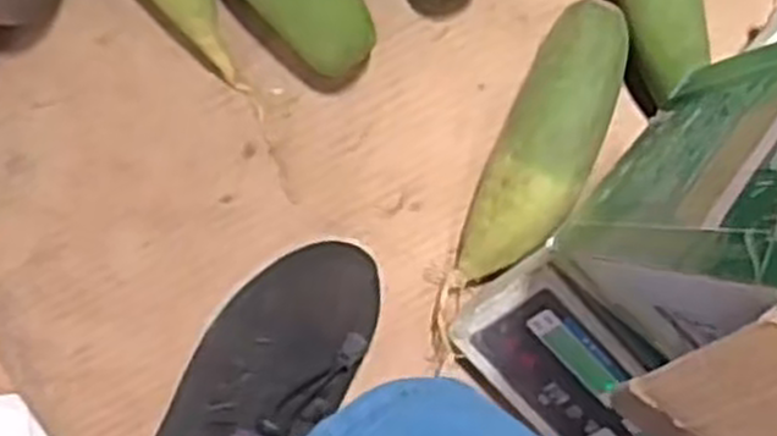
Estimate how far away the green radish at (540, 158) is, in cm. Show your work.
Opposite edges: (609, 2), (482, 282)
True span ≈ 19.6 cm
Apparent span = sqrt((609 - 482)^2 + (282 - 2)^2) = 307 px
Focal length ≈ 970 px
Distance from the camera = focal length * true span / apparent span = 970 * 19.6 / 307 = 61.9 cm
